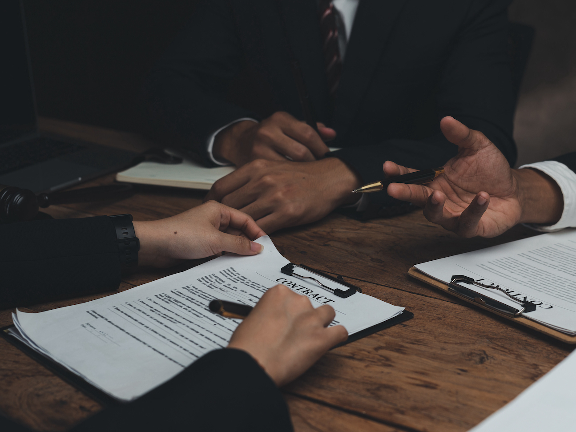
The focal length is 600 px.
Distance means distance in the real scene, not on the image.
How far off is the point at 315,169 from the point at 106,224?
1.29ft

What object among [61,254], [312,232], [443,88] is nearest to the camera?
[61,254]

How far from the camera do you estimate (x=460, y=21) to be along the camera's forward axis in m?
1.48

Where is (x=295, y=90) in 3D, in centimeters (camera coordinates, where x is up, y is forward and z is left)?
(36, 170, -2)

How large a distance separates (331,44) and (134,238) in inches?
36.1

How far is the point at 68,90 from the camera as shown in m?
2.43

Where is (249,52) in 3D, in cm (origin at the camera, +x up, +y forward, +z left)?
(47, 172, 11)

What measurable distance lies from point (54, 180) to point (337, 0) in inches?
33.8

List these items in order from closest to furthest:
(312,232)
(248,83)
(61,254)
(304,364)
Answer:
(304,364)
(61,254)
(312,232)
(248,83)

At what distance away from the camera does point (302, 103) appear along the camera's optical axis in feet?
4.12

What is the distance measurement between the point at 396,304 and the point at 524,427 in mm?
281

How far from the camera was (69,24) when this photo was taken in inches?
91.0

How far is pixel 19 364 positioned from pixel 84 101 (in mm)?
1905

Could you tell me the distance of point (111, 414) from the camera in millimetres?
521

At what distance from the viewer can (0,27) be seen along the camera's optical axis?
1.38 m

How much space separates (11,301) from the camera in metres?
0.80

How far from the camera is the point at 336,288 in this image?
2.64 ft

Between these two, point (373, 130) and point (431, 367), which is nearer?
point (431, 367)

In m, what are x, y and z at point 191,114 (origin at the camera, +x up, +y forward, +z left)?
(0.25, 1.48, 0.24)

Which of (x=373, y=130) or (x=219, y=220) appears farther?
(x=373, y=130)

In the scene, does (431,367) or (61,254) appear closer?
(431,367)

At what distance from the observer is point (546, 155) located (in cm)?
319

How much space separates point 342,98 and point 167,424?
117 cm
